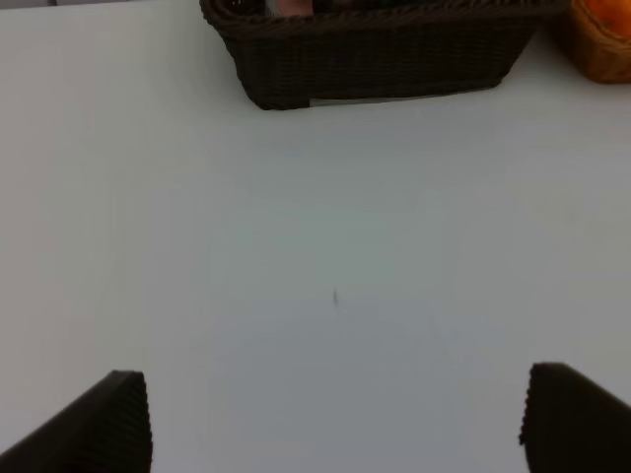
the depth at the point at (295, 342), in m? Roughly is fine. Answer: 0.42m
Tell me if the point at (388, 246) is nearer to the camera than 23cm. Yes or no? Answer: no
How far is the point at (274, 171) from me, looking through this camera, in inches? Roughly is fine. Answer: 20in
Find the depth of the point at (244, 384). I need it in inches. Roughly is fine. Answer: 16in
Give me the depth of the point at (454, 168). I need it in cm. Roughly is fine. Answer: 52cm
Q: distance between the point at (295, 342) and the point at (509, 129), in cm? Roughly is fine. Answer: 29cm
